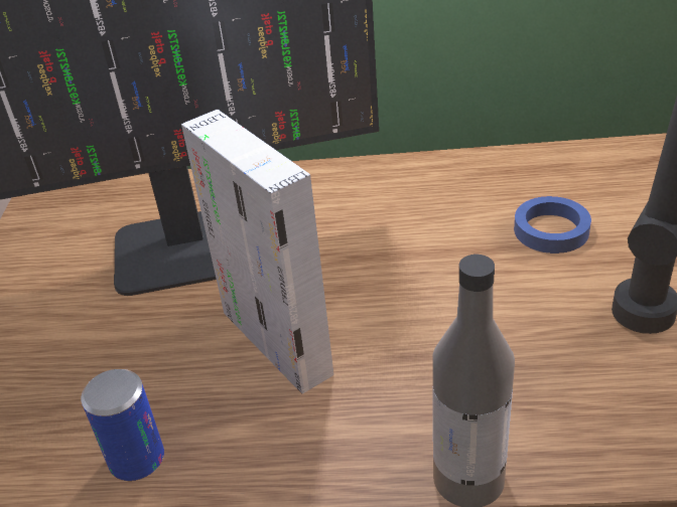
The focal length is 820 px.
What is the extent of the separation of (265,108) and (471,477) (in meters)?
0.566

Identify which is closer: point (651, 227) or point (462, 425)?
point (462, 425)

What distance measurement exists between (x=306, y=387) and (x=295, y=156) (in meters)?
0.734

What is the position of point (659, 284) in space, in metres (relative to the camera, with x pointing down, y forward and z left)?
(0.037, 1.001, -0.386)

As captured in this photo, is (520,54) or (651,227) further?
(520,54)

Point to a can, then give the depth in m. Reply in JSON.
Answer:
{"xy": [123, 424], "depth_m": 0.854}

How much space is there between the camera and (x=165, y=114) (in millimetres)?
1092

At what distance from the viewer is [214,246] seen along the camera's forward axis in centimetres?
103.2

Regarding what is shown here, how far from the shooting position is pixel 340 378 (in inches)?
39.96

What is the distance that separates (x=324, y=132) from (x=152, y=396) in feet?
1.437

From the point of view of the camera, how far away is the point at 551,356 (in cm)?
101.9

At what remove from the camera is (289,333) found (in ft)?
3.087

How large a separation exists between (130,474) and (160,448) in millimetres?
44

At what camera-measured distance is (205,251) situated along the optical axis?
4.001 feet

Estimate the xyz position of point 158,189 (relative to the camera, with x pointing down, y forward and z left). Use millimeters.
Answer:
(-93, 1173, 261)

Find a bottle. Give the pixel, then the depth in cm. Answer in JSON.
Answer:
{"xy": [471, 394], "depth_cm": 75.0}

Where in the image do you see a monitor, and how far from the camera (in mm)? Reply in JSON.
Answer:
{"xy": [117, 98], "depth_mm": 1064}

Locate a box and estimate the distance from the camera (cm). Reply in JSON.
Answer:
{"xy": [263, 245], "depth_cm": 88.9}

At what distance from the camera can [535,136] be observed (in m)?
1.613

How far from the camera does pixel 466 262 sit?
2.315 ft

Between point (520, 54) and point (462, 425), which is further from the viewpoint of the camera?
point (520, 54)
